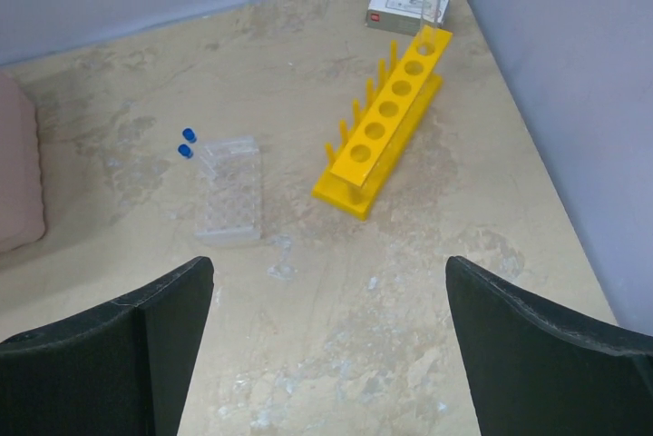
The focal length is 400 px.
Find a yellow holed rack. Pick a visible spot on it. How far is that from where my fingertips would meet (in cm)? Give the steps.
Where the fingertips would meet: pixel (328, 264), depth ≈ 15.0 cm
Yellow holed rack: pixel (361, 163), depth ≈ 41.7 cm
Ahead = object depth − fingertip depth = 41.7 − 15.0 = 26.7 cm
Right of the fingertips ≈ 3.2 cm
Down from the fingertips ≈ -7.9 cm
Straight-line distance = √(ahead² + right² + down²) = √(26.7² + 3.2² + (-7.9)²) = 28.0 cm
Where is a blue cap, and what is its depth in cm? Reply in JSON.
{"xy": [188, 133], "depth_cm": 46.2}
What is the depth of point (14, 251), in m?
0.531
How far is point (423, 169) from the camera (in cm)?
50.8
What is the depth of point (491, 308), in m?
0.108
